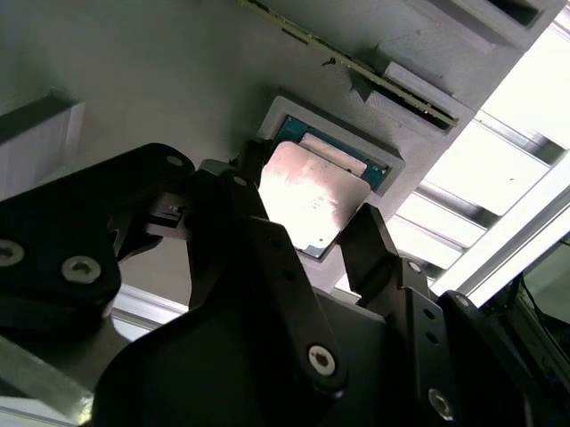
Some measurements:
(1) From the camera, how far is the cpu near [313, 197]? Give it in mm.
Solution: Roughly 149 mm.
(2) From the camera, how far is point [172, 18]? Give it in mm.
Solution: Roughly 124 mm.
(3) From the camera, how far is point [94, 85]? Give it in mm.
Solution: Roughly 137 mm.
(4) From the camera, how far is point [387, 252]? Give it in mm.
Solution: Roughly 129 mm.
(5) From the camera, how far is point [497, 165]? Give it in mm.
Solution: Roughly 159 mm.
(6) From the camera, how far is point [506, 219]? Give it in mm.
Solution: Roughly 174 mm.
